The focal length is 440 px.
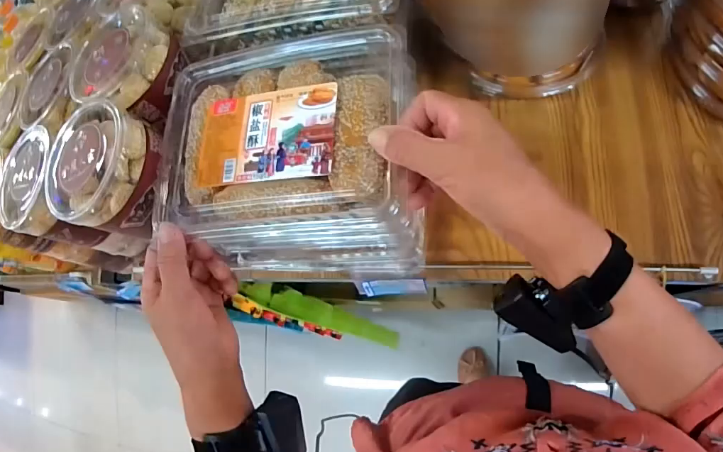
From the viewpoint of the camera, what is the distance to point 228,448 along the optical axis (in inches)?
12.67

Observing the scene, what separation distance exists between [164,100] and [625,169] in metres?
0.565

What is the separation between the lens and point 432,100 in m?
0.304

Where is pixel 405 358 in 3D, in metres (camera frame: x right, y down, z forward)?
(0.134, 0.407, 1.298)

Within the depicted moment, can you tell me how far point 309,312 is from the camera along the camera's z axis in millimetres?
789

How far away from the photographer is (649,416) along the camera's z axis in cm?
24.3

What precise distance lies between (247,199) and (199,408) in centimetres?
17.4

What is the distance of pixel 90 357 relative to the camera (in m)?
1.600

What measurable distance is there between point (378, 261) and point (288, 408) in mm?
235

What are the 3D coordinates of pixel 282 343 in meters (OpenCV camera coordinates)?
(-0.279, 0.396, 1.450)

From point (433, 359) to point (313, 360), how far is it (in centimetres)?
41.2

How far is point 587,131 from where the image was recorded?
0.537 metres

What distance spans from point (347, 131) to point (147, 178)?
0.184m

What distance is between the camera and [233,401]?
1.086 feet

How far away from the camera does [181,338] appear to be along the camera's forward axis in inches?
12.54

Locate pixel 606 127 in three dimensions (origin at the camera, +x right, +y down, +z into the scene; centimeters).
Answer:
(33.4, -14.9, 53.0)

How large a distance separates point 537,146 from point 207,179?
0.421 meters

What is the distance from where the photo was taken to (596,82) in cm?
54.8
